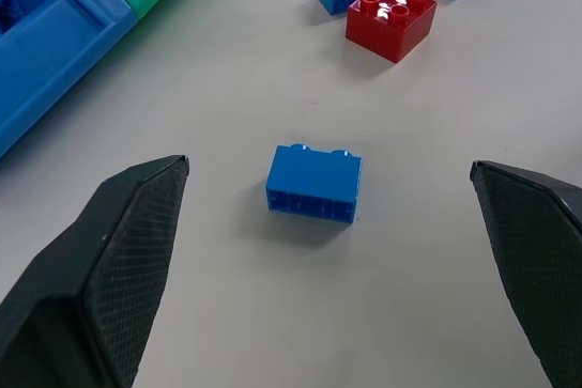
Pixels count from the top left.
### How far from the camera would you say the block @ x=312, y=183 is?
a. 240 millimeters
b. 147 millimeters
b

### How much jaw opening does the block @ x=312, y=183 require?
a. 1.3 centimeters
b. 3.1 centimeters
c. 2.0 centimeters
b

